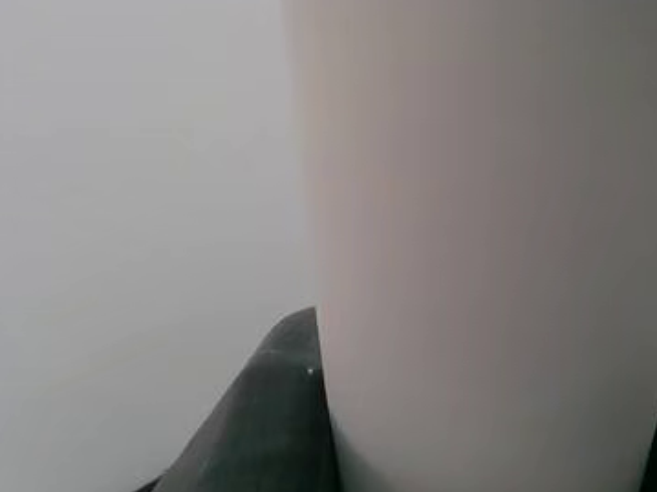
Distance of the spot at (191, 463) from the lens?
That's 0.065 m.
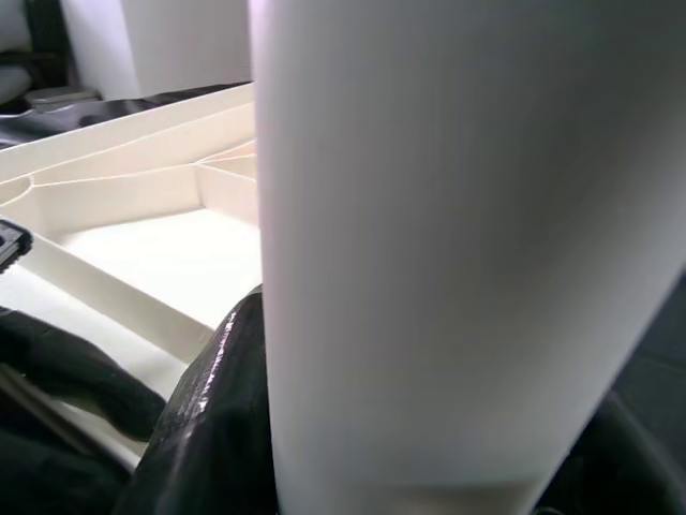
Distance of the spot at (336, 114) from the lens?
That's 0.042 m.
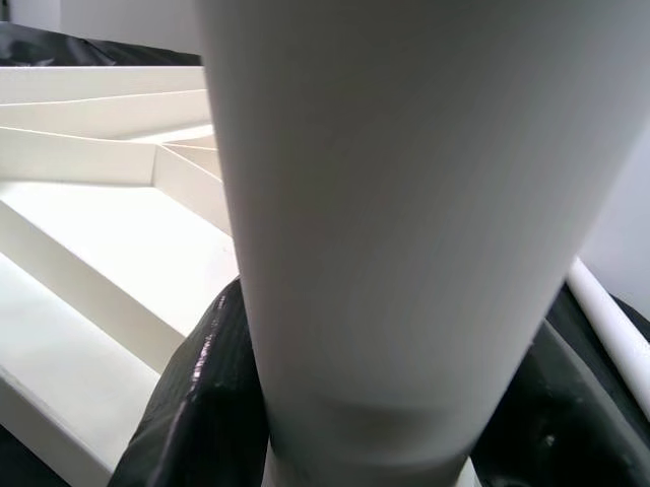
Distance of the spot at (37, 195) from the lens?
That's 0.238 m.
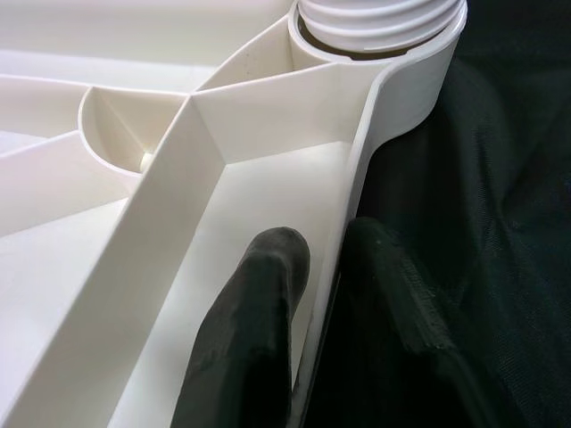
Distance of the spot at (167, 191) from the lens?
That's 0.126 m.
